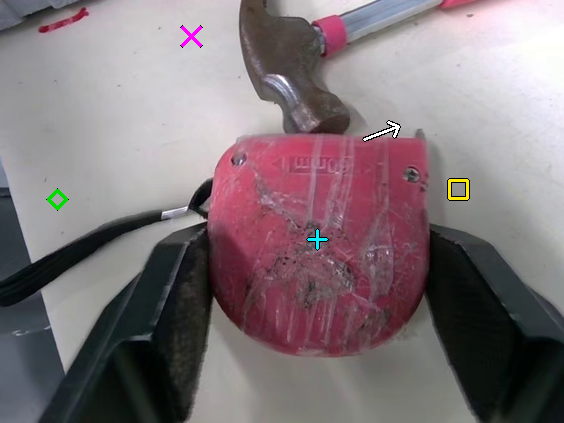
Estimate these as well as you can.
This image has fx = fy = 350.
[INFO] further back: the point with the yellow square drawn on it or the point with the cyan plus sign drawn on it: The point with the yellow square drawn on it.
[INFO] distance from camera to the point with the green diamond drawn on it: 11.3 cm.
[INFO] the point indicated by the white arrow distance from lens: 12.0 cm.
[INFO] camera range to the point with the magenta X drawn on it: 13.6 cm.
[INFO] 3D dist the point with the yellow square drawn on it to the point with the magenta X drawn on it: 11.5 cm.
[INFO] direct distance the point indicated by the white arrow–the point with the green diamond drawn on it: 11.8 cm.
